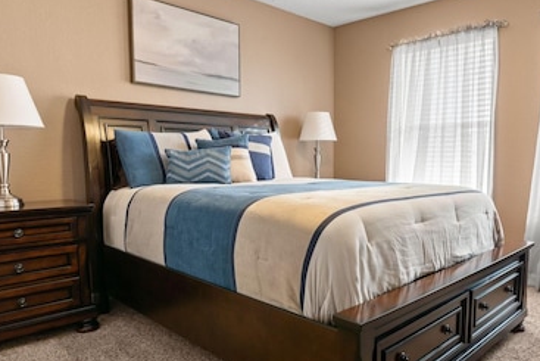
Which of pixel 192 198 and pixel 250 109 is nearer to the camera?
pixel 192 198

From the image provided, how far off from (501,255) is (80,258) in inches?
96.7

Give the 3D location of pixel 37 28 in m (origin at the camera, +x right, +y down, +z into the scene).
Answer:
(-1.47, -0.98, 3.11)

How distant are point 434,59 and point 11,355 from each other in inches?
151

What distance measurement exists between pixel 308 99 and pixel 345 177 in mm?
970

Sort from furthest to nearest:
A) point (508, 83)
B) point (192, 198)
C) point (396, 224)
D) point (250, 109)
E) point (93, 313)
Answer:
point (250, 109) → point (508, 83) → point (93, 313) → point (192, 198) → point (396, 224)

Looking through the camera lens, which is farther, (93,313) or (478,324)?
(93,313)

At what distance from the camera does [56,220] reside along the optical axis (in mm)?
2667

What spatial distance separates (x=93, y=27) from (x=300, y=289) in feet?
8.84

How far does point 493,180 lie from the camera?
135 inches

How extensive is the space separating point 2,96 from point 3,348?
136cm

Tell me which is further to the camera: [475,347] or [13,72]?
[13,72]

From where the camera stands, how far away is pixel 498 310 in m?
2.05

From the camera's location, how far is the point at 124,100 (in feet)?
11.4

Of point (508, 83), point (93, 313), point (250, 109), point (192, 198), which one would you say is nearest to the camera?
point (192, 198)

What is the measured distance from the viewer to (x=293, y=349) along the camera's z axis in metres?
1.57

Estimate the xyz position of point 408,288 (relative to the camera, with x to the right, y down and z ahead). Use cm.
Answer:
(56, 43, 159)

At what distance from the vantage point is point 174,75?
145 inches

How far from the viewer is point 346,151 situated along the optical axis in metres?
4.75

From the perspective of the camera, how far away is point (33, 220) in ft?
8.47

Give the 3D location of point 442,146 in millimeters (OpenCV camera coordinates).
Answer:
(1642, -324, 3778)

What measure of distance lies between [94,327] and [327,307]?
6.08 ft

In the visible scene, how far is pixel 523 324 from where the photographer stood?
234 cm
